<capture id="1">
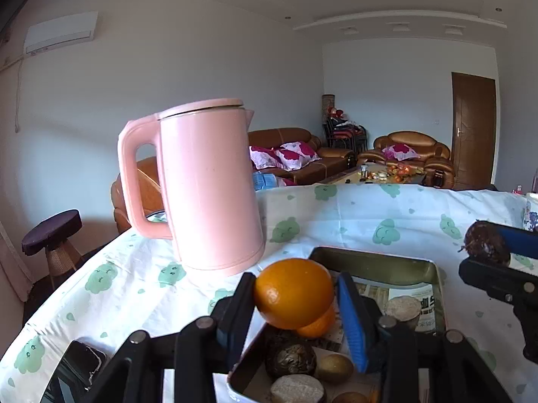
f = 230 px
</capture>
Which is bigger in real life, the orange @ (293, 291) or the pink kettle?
the pink kettle

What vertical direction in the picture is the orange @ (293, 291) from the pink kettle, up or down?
down

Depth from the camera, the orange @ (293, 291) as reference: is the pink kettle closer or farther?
farther

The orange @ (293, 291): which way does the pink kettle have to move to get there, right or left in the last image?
right

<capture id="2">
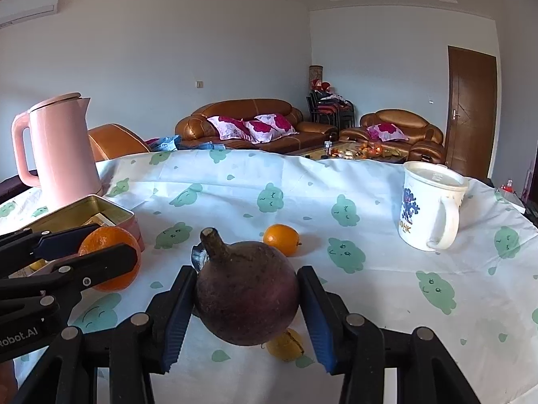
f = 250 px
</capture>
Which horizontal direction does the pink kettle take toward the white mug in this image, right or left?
right

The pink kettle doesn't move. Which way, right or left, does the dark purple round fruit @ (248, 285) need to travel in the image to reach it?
left

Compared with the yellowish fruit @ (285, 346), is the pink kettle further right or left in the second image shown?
left

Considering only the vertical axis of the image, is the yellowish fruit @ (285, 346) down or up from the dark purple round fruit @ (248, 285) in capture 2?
down

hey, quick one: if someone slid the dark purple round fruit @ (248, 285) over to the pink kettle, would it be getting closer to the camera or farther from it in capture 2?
farther

